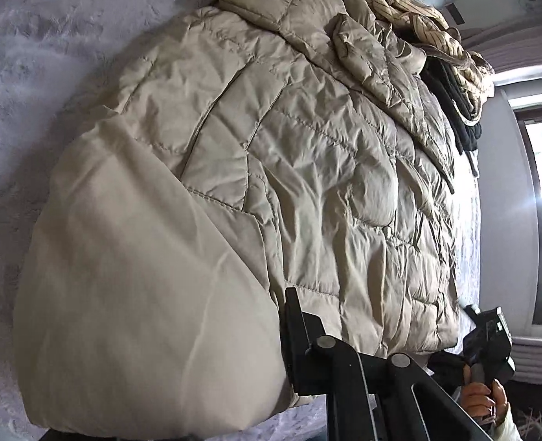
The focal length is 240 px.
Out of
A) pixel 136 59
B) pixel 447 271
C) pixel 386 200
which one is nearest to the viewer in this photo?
pixel 136 59

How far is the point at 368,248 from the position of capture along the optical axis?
0.19 meters

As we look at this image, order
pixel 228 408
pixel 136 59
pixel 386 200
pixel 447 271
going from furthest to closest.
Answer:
1. pixel 447 271
2. pixel 386 200
3. pixel 136 59
4. pixel 228 408

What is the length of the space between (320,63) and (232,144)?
0.16 metres

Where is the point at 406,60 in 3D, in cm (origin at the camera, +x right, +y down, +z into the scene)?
(25.5, -30.1, 32.2)

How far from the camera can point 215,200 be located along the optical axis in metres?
0.12

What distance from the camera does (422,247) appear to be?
0.841ft

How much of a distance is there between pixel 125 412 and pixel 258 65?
217 mm

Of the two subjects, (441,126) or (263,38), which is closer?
(263,38)

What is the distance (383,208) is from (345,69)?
6.61 inches

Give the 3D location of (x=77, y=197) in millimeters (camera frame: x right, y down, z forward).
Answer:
(-69, -9, 65)

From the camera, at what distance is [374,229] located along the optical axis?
20.1 centimetres

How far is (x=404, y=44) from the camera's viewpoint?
0.31 meters

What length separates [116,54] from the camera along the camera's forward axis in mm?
122

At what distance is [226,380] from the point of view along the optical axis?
0.212ft

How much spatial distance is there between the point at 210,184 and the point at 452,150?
48.7 centimetres

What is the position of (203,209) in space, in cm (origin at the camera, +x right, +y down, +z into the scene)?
(-3.4, -0.6, 11.8)

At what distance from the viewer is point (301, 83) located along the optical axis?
185 mm

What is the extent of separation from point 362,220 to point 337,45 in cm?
21.5

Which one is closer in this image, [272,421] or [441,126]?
[272,421]

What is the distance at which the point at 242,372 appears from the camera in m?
0.07

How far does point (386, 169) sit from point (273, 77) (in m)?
0.14

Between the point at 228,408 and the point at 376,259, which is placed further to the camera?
the point at 376,259
